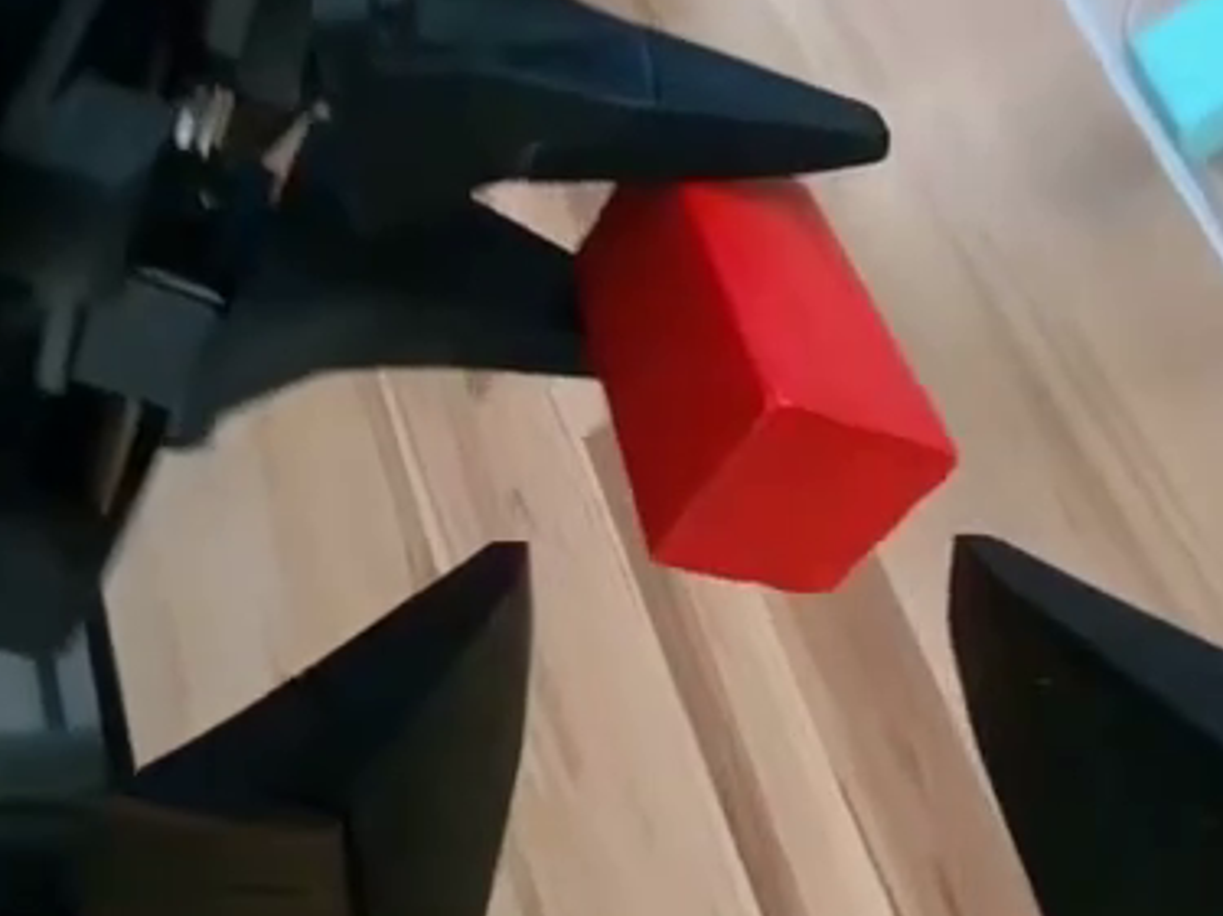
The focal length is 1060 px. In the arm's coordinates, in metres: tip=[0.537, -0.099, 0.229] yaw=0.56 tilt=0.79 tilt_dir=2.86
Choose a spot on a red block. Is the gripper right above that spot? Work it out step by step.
Red block: at (781, 431)
Where the gripper would land: (814, 582)
Gap right in the picture ~ 0.004 m
Gap up in the picture ~ 0.015 m
Picture right, in the arm's axes = (cos(yaw), sin(yaw)) = (cos(0.56), sin(0.56)) = (0.847, 0.531)
Picture up, in the arm's axes = (-sin(yaw), cos(yaw)) = (-0.531, 0.847)
Move = gap right * picture right + gap up * picture up = 0.004 * (0.847, 0.531) + 0.015 * (-0.531, 0.847) = (-0.005, 0.015) m
New position = tip + move = (0.537, -0.099) + (-0.005, 0.015) = (0.532, -0.084) m
Length of the move = sqrt((-0.005)**2 + 0.015**2) = 0.016 m
Lined up (within 0.02 m)? 0.016 < 0.02, so yes
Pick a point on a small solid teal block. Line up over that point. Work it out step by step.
Small solid teal block: at (1208, 60)
Where the gripper would land: (814, 582)
Gap right in the picture ~ 0.034 m
Gap up in the picture ~ 0.132 m
Picture right, in the arm's axes = (cos(yaw), sin(yaw)) = (cos(0.56), sin(0.56)) = (0.847, 0.531)
Picture up, in the arm's axes = (-sin(yaw), cos(yaw)) = (-0.531, 0.847)
Move = gap right * picture right + gap up * picture up = 0.034 * (0.847, 0.531) + 0.132 * (-0.531, 0.847) = (-0.041, 0.130) m
New position = tip + move = (0.537, -0.099) + (-0.041, 0.130) = (0.496, 0.031) m
Length of the move = sqrt((-0.041)**2 + 0.130**2) = 0.136 m
Lined up already (within 0.02 m)? 0.136 >= 0.02, so no
